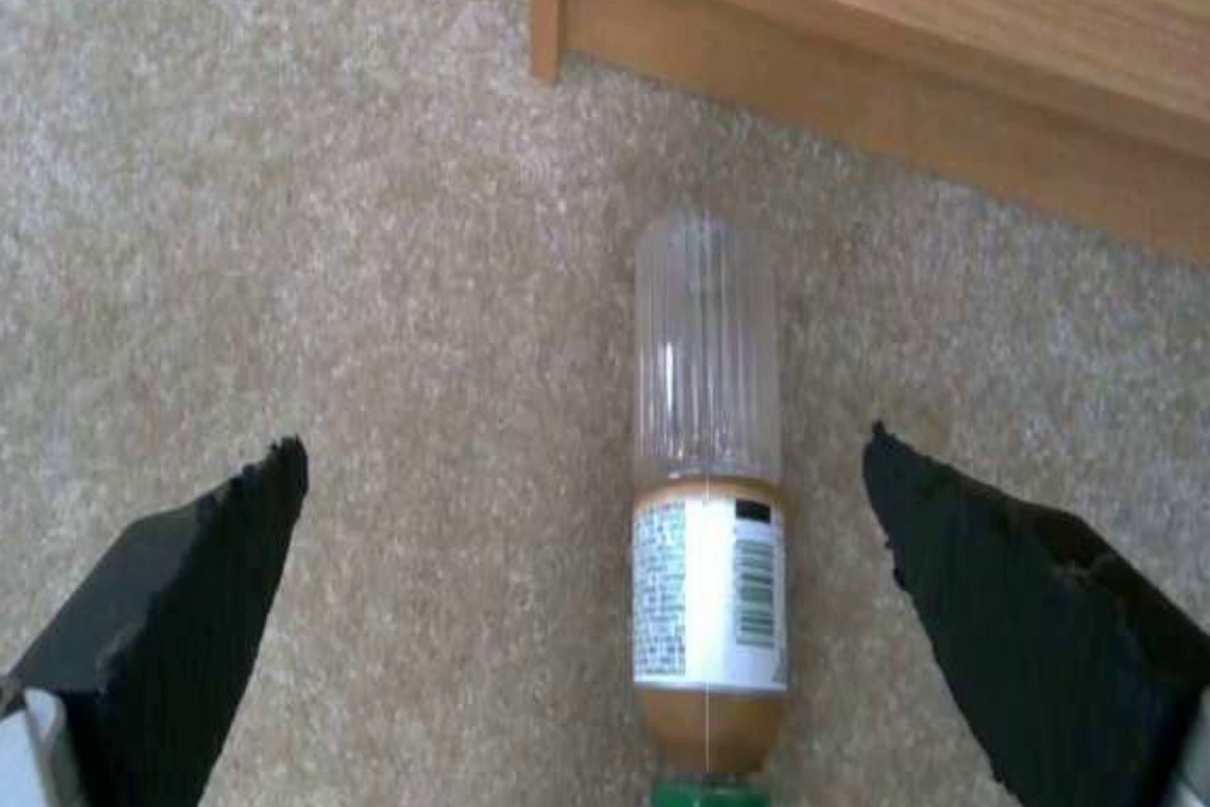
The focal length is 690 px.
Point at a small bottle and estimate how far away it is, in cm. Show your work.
Location: (710, 570)
Opposite edges: (633, 541), (783, 541)
Apparent span = 783 - 633 = 150 px
True span ~ 4.9 cm
Depth = focal length * true span / apparent span = 690 * 4.9 / 150 = 22.5 cm
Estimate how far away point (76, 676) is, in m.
0.073
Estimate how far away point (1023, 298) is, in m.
0.289
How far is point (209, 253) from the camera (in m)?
0.302
